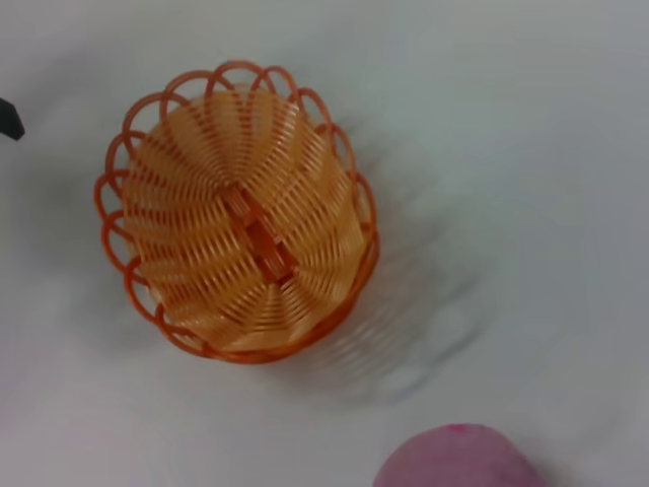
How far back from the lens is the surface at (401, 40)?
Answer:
14.5 inches
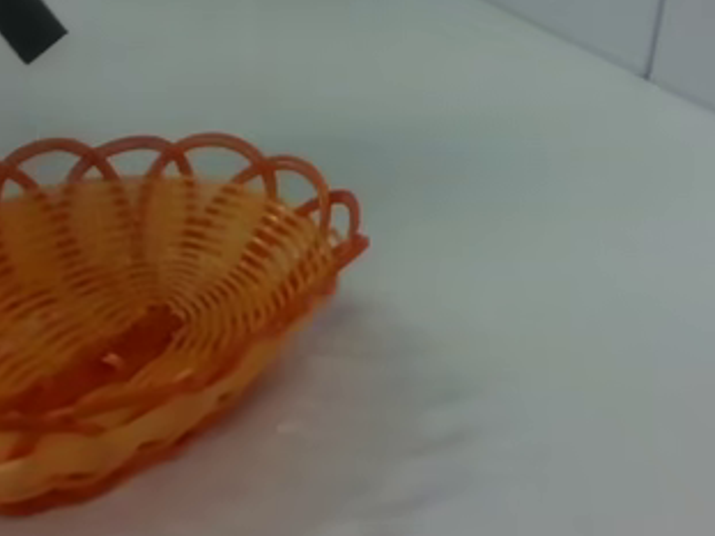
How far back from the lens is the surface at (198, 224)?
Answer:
17.1 inches
